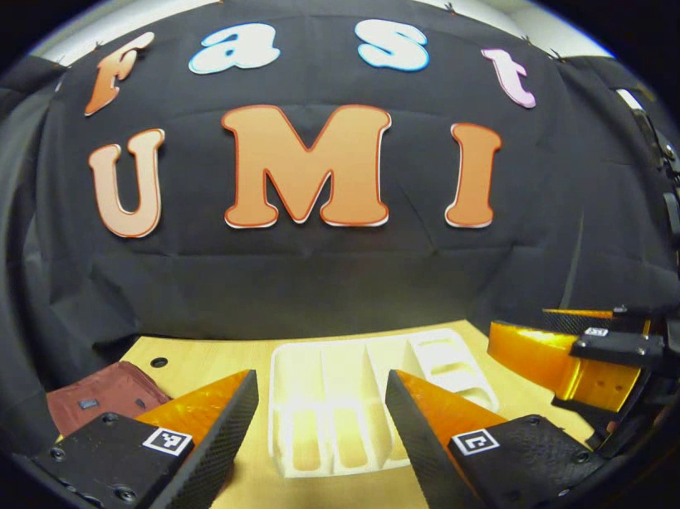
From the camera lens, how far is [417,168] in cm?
58.7

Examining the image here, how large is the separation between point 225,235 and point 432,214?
506 mm

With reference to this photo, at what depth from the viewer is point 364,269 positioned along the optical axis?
0.675 meters

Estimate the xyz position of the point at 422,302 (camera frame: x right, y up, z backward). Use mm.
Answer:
(243, -155, -742)

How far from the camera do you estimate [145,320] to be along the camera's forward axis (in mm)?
654

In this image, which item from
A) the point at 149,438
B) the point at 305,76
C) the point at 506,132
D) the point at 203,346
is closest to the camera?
the point at 149,438

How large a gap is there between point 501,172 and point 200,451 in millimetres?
815

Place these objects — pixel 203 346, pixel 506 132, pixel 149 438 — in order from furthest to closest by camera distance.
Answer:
pixel 203 346 → pixel 506 132 → pixel 149 438

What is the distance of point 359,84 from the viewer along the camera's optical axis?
0.512m

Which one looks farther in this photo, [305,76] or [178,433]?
[305,76]

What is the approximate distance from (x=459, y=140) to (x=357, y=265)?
0.456 metres

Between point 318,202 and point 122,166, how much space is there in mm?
539

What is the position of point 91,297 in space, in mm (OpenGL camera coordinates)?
(-819, -147, -581)

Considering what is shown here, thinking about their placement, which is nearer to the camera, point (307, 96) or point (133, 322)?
point (307, 96)

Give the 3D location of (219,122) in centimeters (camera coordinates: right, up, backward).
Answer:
(-26.3, 34.8, -48.9)

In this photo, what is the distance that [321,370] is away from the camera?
0.450 m

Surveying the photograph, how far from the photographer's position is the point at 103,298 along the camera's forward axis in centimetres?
60.6

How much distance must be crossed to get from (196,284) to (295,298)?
0.902 feet

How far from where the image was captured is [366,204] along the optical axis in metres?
0.603

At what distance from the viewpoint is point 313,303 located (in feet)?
2.308

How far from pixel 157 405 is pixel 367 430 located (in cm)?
41.2

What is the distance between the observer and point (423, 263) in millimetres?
681

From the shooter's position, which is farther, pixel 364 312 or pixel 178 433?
pixel 364 312
